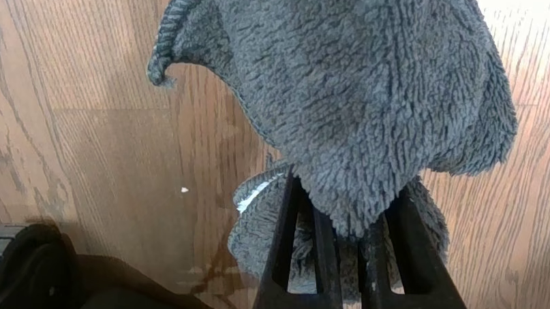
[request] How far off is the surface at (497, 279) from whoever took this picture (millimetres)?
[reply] 521 millimetres.
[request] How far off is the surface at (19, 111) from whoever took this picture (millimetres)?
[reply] 472 millimetres.
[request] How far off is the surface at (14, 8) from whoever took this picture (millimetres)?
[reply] 430 millimetres.
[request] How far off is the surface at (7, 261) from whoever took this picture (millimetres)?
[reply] 436 millimetres.
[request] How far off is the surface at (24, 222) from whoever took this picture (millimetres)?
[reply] 481 millimetres.
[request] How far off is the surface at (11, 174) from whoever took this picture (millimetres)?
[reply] 503 millimetres.
